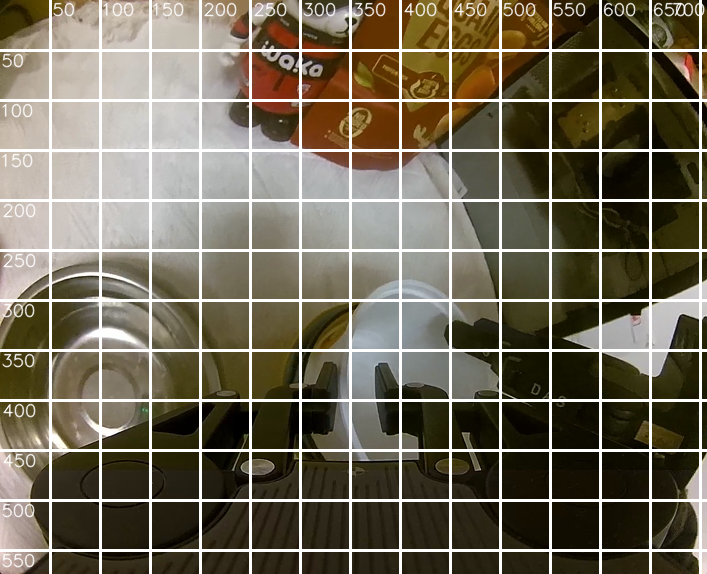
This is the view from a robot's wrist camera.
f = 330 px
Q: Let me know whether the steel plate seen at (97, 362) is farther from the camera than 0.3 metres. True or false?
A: false
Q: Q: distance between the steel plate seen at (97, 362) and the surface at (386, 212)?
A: approx. 0.37 metres
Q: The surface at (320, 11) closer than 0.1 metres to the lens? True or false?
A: false
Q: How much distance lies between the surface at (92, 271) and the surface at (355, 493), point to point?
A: approx. 0.23 metres
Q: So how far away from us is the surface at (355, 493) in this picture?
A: approx. 0.05 metres
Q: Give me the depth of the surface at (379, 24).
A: approx. 0.22 metres
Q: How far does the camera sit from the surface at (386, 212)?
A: approx. 0.42 metres
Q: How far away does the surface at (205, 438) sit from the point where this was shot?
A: approx. 0.07 metres
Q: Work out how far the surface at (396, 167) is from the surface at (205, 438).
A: approx. 0.45 metres
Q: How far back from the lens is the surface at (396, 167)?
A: approx. 0.45 metres
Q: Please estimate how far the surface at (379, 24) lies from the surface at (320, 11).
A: approx. 0.05 metres
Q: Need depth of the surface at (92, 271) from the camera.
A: approx. 0.18 metres
